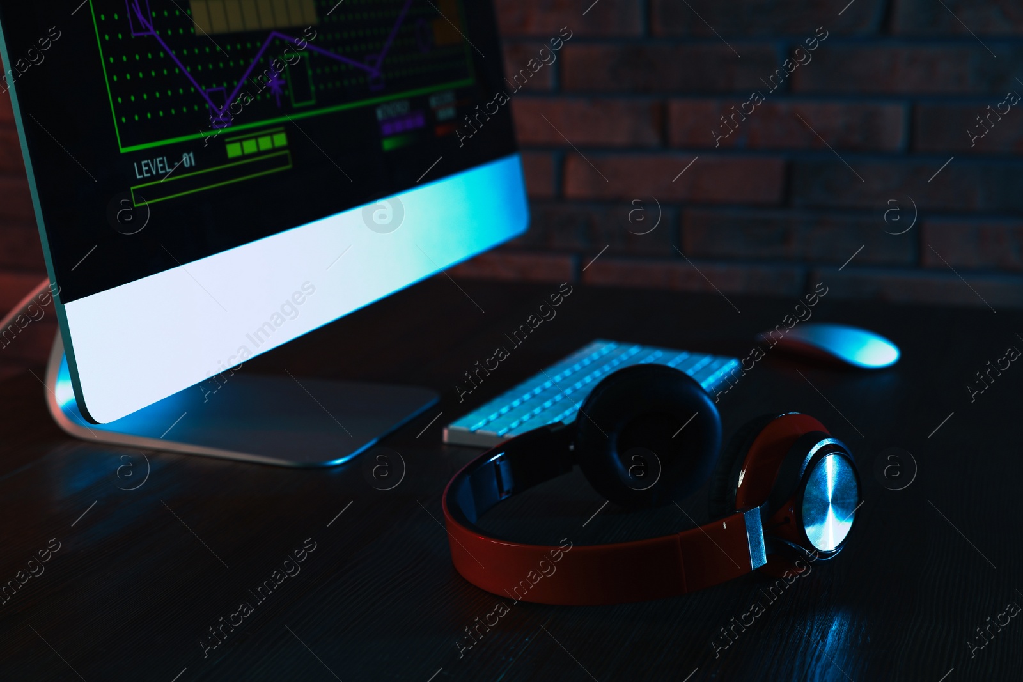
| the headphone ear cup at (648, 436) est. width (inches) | 2.6 |
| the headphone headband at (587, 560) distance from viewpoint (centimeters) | 54.7 |
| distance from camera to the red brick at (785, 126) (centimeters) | 128.5 |
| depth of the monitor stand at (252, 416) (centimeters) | 74.2 |
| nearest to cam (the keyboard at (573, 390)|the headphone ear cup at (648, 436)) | headphone ear cup |
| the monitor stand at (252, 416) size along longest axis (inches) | 7.9 |
